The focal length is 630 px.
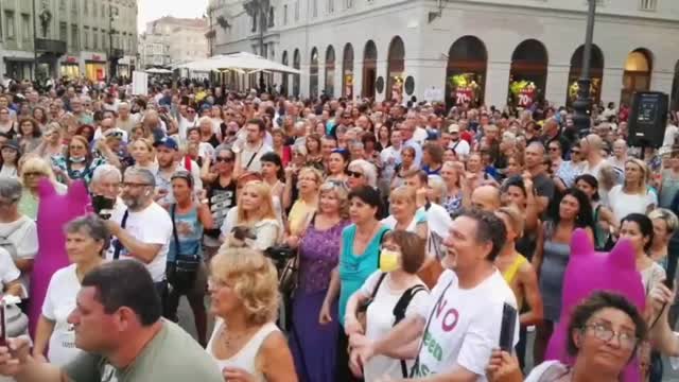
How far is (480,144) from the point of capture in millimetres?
9914

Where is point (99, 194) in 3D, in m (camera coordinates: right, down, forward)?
(-1.89, 0.03, 4.98)

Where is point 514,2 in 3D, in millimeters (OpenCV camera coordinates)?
(7424, -8010, 26938)

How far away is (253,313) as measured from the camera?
2805mm

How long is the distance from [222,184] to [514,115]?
19.1 metres

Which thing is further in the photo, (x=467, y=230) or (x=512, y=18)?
(x=512, y=18)

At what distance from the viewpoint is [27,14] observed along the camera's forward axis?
52094 mm

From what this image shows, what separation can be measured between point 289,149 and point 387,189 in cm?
199

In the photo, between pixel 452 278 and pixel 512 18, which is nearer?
pixel 452 278

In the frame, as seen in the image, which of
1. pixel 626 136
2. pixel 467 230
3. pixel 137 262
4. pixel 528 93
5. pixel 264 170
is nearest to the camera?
pixel 137 262

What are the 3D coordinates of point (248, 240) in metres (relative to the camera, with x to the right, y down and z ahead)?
(-0.67, 0.37, 4.70)

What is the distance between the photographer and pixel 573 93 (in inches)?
1136

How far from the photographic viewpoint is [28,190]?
527 cm

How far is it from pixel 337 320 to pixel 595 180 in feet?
10.8

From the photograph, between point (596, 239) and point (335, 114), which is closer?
point (596, 239)

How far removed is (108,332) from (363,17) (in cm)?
3050

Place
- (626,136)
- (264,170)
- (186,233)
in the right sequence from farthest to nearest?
(626,136) > (264,170) > (186,233)

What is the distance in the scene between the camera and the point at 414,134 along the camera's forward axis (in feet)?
34.8

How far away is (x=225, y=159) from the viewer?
666cm

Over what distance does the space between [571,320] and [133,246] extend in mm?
3030

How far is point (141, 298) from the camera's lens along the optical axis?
7.02ft

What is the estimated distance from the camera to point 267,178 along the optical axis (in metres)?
6.68

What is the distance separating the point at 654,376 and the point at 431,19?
23197mm
